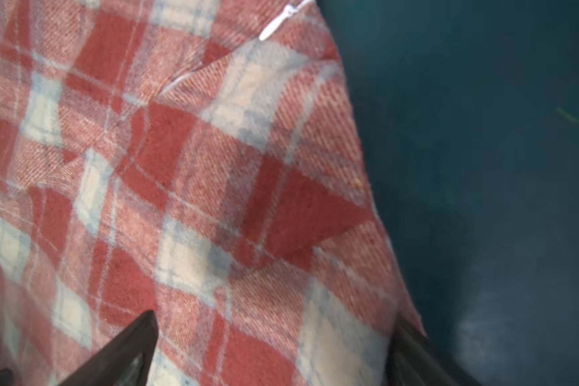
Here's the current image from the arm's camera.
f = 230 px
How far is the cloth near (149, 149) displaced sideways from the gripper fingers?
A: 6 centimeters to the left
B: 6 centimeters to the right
A
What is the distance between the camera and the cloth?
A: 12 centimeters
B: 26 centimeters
A
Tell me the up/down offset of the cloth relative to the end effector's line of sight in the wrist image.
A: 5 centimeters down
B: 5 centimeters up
B
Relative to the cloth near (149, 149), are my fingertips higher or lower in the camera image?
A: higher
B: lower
B
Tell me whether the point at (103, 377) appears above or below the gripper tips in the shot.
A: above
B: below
B
